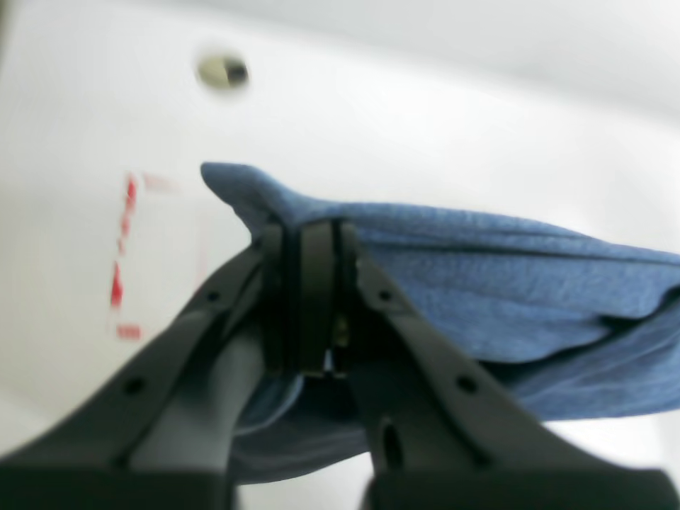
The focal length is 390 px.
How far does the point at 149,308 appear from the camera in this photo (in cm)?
36.3

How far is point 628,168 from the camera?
0.618 meters

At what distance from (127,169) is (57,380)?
0.735 ft

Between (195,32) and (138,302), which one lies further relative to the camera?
(195,32)

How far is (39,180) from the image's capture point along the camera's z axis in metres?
0.374

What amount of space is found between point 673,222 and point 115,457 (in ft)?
2.484

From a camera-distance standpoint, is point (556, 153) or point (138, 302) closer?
point (138, 302)

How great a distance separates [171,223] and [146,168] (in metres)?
0.072

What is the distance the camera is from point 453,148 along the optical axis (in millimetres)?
542

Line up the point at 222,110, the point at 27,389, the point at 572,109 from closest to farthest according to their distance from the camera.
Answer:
the point at 27,389
the point at 222,110
the point at 572,109

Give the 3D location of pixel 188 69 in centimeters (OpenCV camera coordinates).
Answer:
(-19.4, -23.7, 47.5)

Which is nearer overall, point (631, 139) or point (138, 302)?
point (138, 302)

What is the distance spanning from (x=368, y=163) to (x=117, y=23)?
0.373 meters

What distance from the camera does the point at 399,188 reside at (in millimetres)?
494

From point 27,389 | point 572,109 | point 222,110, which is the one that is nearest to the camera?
point 27,389

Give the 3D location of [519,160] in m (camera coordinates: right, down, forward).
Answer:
(0.250, -0.132, 0.565)

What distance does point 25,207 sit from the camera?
361 millimetres

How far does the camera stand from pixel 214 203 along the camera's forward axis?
1.380 ft

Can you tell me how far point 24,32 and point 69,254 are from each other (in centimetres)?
30.3

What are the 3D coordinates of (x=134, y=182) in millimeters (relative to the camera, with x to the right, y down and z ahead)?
(-225, -79, 403)

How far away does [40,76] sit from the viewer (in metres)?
0.414

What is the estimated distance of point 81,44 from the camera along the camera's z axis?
0.444 meters

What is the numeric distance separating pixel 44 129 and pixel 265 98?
25.4 centimetres
